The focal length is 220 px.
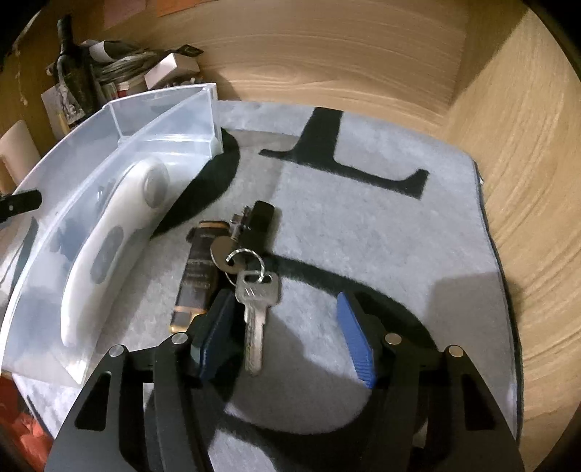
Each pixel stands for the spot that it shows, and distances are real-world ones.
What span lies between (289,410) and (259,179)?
0.558ft

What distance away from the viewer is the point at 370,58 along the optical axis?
0.755 ft

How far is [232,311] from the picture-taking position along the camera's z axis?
0.105 m

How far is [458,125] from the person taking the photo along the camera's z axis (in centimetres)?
21.5

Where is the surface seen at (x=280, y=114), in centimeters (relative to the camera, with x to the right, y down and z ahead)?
(-0.6, -16.7, 26.4)

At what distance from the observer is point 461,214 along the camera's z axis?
165 millimetres

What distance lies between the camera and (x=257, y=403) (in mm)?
88

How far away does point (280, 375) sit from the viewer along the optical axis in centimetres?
9.8

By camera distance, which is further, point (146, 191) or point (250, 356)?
point (146, 191)

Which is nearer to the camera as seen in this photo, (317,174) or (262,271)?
(262,271)

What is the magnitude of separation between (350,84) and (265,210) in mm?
275

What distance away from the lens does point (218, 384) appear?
0.093 meters

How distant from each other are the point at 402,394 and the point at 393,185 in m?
0.184

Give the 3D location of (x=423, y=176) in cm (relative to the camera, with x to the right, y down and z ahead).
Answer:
(14.7, -6.8, 19.7)

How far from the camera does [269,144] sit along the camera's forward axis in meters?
0.221

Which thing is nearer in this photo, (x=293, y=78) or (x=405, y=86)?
(x=405, y=86)

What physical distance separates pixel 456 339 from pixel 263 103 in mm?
356

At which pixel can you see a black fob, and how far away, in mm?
[260, 222], 151 mm
